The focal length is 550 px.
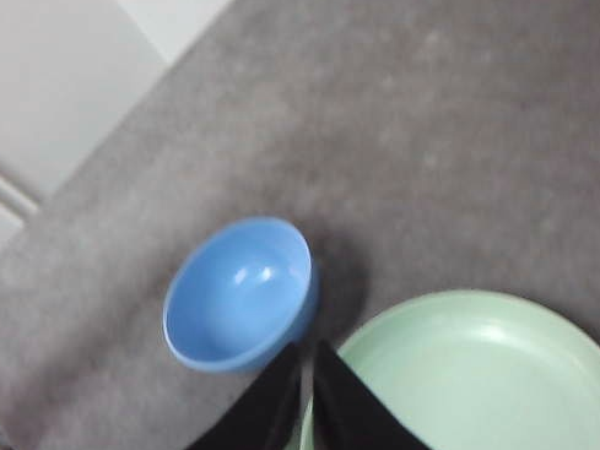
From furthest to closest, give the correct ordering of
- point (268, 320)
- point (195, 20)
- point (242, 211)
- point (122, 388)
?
point (195, 20) > point (242, 211) > point (122, 388) > point (268, 320)

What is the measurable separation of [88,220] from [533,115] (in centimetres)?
52.1

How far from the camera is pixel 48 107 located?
4.448ft

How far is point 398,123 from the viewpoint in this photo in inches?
21.12

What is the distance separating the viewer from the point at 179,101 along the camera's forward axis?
0.77m

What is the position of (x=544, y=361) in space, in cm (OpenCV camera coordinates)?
(15.1, 8.4, 34.3)

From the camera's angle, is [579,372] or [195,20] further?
[195,20]

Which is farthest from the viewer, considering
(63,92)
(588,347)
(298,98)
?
(63,92)

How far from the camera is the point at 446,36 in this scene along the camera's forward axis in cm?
57.8

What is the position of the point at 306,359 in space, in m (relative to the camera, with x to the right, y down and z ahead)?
(0.005, 0.105, 0.430)

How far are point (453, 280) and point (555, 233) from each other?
7.7 centimetres

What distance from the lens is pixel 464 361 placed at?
0.36m

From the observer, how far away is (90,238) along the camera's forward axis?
0.67m

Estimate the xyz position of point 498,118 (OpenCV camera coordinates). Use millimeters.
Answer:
(172, -92, 479)

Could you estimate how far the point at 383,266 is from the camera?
17.53 inches

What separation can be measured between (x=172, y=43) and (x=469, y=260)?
1215mm

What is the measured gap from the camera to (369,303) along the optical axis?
43.1 cm

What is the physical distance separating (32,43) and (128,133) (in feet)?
2.26

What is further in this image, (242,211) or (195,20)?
(195,20)

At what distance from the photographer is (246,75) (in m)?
0.72

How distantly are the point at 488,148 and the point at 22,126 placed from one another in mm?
1202

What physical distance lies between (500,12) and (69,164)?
1.18m
